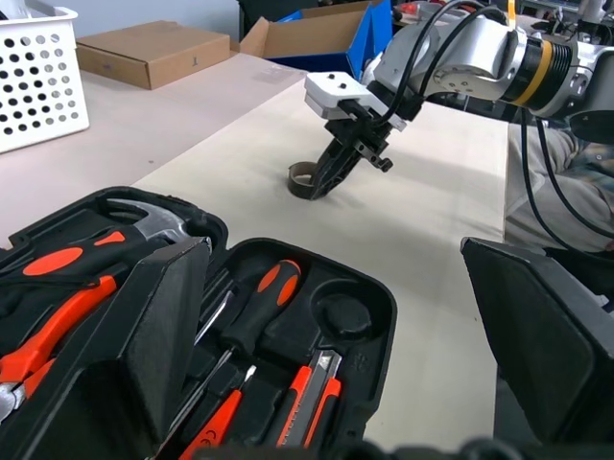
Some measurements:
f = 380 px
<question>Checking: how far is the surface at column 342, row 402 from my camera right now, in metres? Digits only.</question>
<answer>0.223</answer>
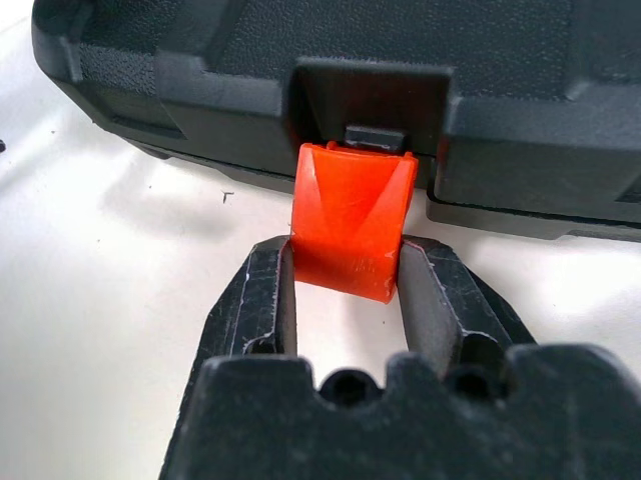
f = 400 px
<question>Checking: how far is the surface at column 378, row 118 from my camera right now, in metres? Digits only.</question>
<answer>0.095</answer>
